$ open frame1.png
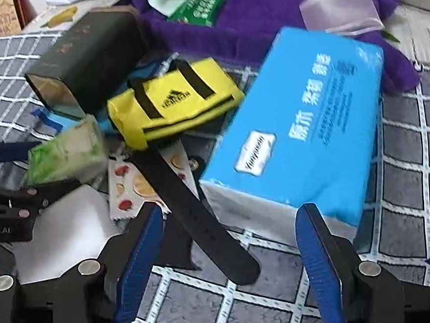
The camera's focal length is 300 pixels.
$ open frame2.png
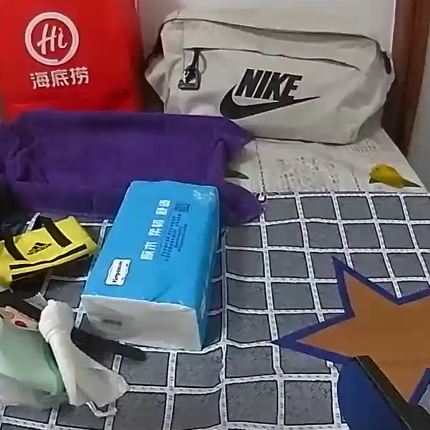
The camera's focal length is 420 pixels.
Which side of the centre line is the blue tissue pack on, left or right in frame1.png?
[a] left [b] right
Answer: b
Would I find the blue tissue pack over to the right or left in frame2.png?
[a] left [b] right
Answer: a
